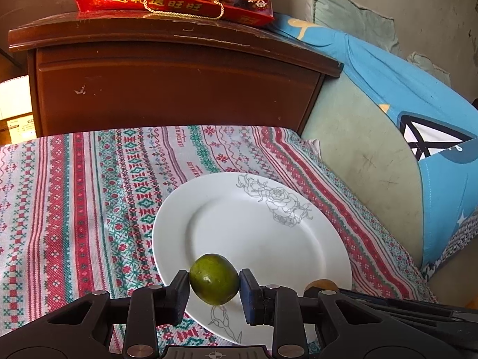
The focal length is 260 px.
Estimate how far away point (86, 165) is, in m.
0.28
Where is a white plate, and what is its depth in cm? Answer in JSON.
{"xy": [253, 220], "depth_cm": 27.6}
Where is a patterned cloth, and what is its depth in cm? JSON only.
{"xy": [44, 222], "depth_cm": 21.4}
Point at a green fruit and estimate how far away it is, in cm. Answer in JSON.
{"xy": [212, 276], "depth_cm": 13.9}
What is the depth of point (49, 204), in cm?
23.0
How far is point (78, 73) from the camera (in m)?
0.25
